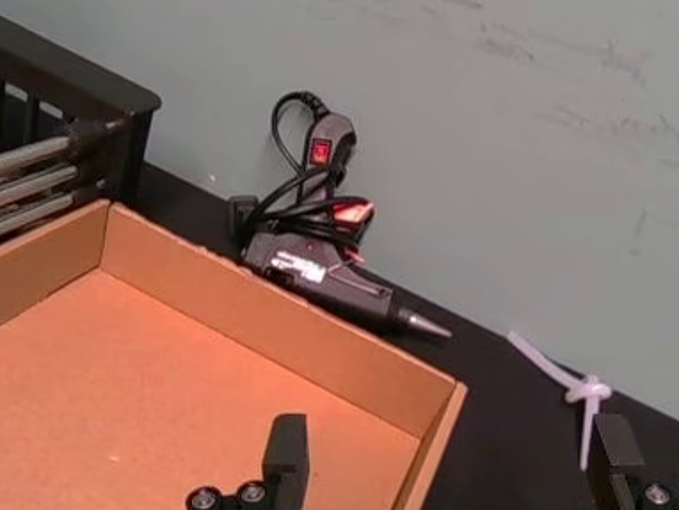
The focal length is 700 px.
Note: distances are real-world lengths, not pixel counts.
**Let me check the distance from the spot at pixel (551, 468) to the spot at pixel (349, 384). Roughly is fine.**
About 11 cm

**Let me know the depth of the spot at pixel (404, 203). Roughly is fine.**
About 42 cm

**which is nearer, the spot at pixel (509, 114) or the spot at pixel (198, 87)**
The spot at pixel (509, 114)

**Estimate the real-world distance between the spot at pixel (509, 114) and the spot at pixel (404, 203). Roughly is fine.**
About 8 cm

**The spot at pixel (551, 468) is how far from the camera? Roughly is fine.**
About 34 cm

